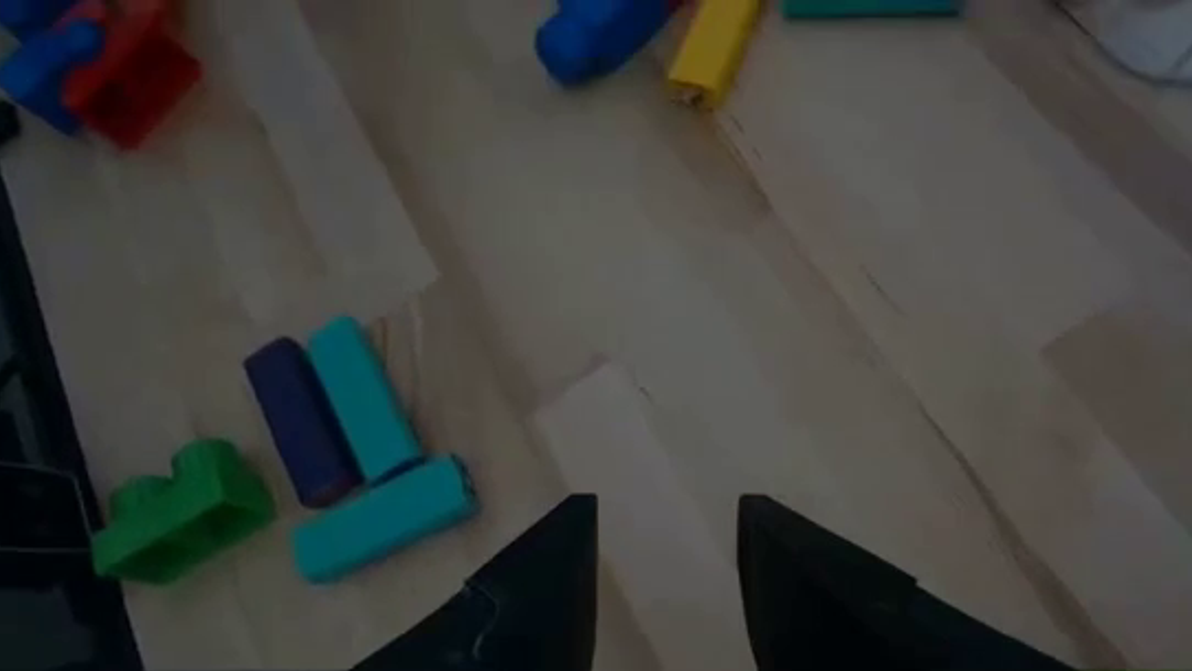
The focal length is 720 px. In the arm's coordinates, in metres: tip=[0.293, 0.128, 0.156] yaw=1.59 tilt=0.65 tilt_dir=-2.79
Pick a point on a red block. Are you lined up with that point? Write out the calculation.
Red block: at (122, 91)
Spot straight below the gripper: (740, 555)
Gap right in the picture ≈ -0.308 m
Gap up in the picture ≈ 0.238 m
Picture right, in the arm's axes = (cos(yaw), sin(yaw)) = (cos(1.59), sin(1.59)) = (-0.019, 1.000)
Picture up, in the arm's axes = (-sin(yaw), cos(yaw)) = (-1.000, -0.019)
Move = gap right × picture right + gap up × picture up = -0.308 × (-0.019, 1.000) + 0.238 × (-1.000, -0.019) = (-0.232, -0.313) m
Goal = tip + move = (0.293, 0.128) + (-0.232, -0.313) = (0.061, -0.185) m
Distance to move = √((-0.232)² + (-0.313)²) = 0.390 m
Lined up (within 0.02 m)? 0.390 ≥ 0.02, so no
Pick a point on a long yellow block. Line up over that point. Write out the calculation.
Long yellow block: at (718, 64)
Spot straight below the gripper: (740, 555)
Gap right in the picture ≈ 0.000 m
Gap up in the picture ≈ 0.208 m
Picture right, in the arm's axes = (cos(yaw), sin(yaw)) = (cos(1.59), sin(1.59)) = (-0.019, 1.000)
Picture up, in the arm's axes = (-sin(yaw), cos(yaw)) = (-1.000, -0.019)
Move = gap right × picture right + gap up × picture up = 0.000 × (-0.019, 1.000) + 0.208 × (-1.000, -0.019) = (-0.208, -0.004) m
Goal = tip + move = (0.293, 0.128) + (-0.208, -0.004) = (0.085, 0.124) m
Distance to move = √((-0.208)² + (-0.004)²) = 0.208 m
Lined up already (within 0.02 m)? 0.208 ≥ 0.02, so no
